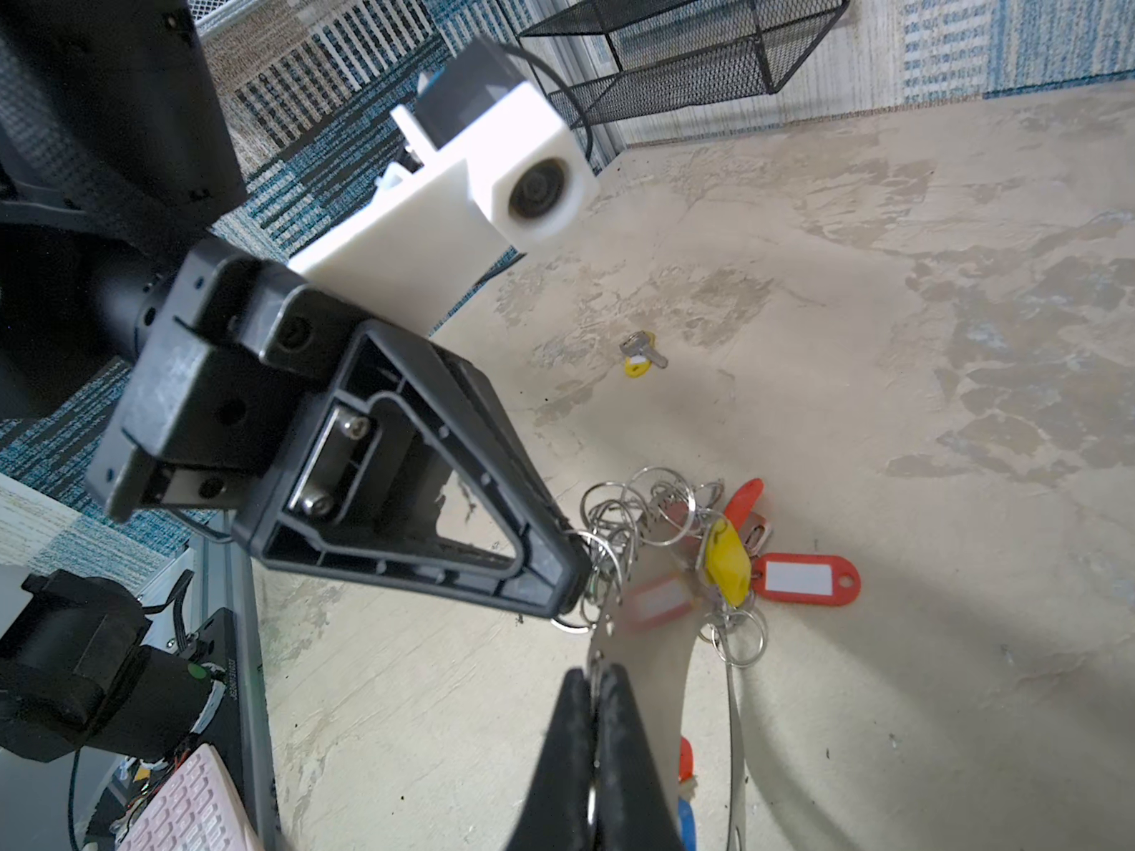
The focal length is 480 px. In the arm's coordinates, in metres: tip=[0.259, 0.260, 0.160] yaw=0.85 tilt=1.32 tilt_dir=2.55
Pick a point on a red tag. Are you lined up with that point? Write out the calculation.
Red tag: at (817, 580)
Going straight down, the gripper lands at: (764, 833)
Error right in the image ≈ 0.049 m
Error up in the image ≈ 0.085 m
Image right, in the arm's axes = (cos(yaw), sin(yaw)) = (cos(0.85), sin(0.85)) = (0.660, 0.751)
Image up, in the arm's axes = (-sin(yaw), cos(yaw)) = (-0.751, 0.660)
Move = error right × image right + error up × image up = 0.049 × (0.660, 0.751) + 0.085 × (-0.751, 0.660) = (-0.031, 0.093) m
Target = tip + move = (0.259, 0.260) + (-0.031, 0.093) = (0.228, 0.353) m
Distance to move = √((-0.031)² + 0.093²) = 0.098 m
Lined up (within 0.02 m)? 0.098 ≥ 0.02, so no
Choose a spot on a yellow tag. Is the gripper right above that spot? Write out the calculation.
Yellow tag: at (726, 556)
Going straight down, the gripper lands at: (764, 833)
Error right in the image ≈ 0.015 m, ignoring height (the point only appears left of the landing spot because of the viewpoint)
Error up in the image ≈ 0.089 m
Image right, in the arm's axes = (cos(yaw), sin(yaw)) = (cos(0.85), sin(0.85)) = (0.660, 0.751)
Image up, in the arm's axes = (-sin(yaw), cos(yaw)) = (-0.751, 0.660)
Move = error right × image right + error up × image up = 0.015 × (0.660, 0.751) + 0.089 × (-0.751, 0.660) = (-0.057, 0.070) m
Target = tip + move = (0.259, 0.260) + (-0.057, 0.070) = (0.202, 0.330) m
Distance to move = √((-0.057)² + 0.070²) = 0.090 m
Lined up (within 0.02 m)? 0.090 ≥ 0.02, so no
